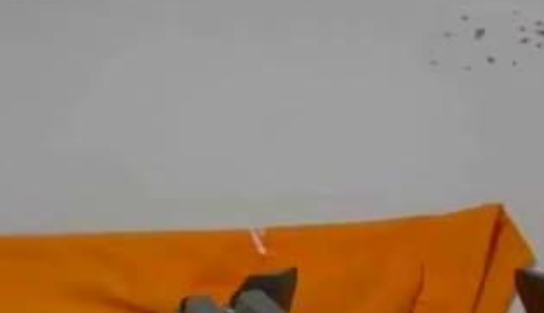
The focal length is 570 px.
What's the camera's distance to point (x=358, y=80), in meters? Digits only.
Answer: 0.486
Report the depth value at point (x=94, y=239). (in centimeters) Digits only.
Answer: 42.8
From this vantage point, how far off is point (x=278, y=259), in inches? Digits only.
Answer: 14.5
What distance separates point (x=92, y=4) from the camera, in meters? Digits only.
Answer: 0.728
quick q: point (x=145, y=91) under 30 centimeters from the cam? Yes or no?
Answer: No
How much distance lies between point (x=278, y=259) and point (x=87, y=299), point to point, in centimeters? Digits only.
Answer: 12.3
